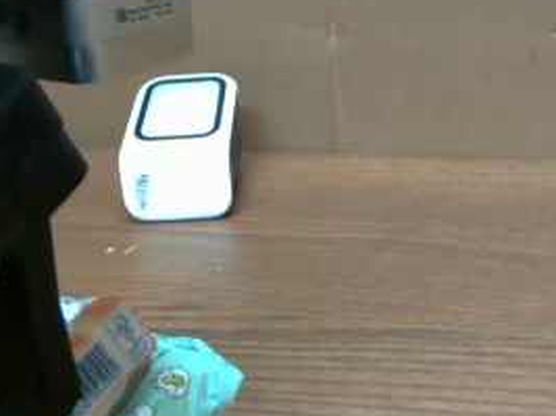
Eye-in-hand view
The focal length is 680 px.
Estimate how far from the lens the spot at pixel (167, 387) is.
around 21.9cm

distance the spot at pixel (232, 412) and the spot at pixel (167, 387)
around 15.3cm

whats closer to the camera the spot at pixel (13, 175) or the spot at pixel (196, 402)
the spot at pixel (13, 175)

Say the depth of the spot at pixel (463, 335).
around 39.6cm

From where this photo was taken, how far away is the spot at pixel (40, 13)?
around 15.3cm

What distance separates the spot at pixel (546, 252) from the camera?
around 46.6cm

